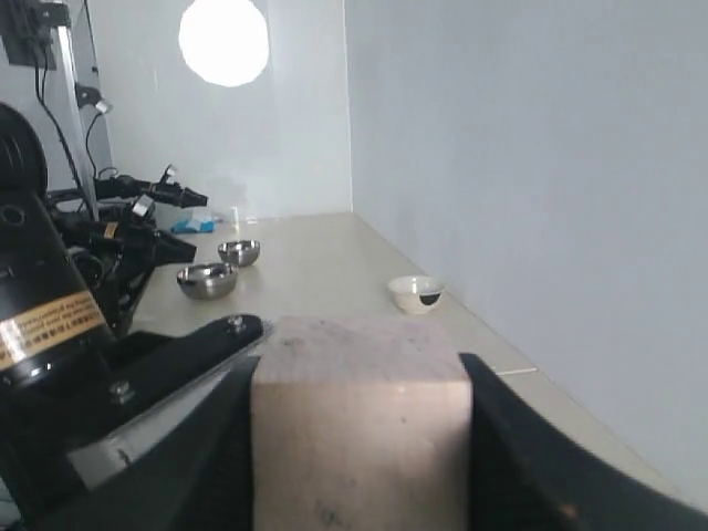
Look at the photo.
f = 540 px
> Estimate the distance from the camera to point [647, 505].
0.2 feet.
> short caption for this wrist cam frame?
Gripper view of a tabletop with bowls
> distance from point [289, 100] to the white cup near [417, 292]?
3.8 feet.
> Please identify which of the white cup near [417, 292] and point [376, 117] is nearest the camera.
The white cup near [417, 292].
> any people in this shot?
No, there's nobody in view.
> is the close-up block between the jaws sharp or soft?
Soft, slightly blurry
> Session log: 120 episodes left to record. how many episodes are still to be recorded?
There are 120 episodes left to record.
